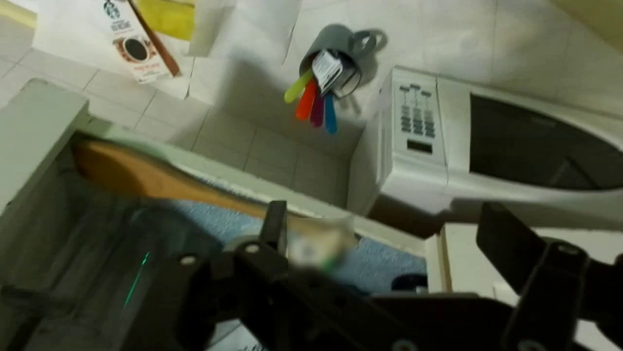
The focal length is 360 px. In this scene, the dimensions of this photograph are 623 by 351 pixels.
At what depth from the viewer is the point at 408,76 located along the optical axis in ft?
2.024

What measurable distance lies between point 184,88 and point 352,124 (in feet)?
1.188

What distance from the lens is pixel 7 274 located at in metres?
0.332

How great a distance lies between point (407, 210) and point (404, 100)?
180 millimetres

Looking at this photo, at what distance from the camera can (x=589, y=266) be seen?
11.0cm

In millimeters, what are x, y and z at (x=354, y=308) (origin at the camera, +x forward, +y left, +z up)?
(82, -9, -30)

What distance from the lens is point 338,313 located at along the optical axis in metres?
0.081

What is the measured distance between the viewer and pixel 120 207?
43.5 centimetres

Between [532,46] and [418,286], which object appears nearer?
[418,286]

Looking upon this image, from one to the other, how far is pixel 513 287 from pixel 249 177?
0.309 metres

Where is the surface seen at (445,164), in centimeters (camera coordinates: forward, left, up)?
(51.9, -19.1, 1.9)

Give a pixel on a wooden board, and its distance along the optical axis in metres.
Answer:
(146, 170), 0.360 metres

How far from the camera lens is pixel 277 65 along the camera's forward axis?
0.676m

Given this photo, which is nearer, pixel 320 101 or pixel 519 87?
pixel 320 101

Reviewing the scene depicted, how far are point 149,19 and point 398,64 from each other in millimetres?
430

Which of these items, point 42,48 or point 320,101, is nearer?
point 320,101

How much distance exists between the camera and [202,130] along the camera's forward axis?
0.736 meters

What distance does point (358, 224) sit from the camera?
1.439 feet
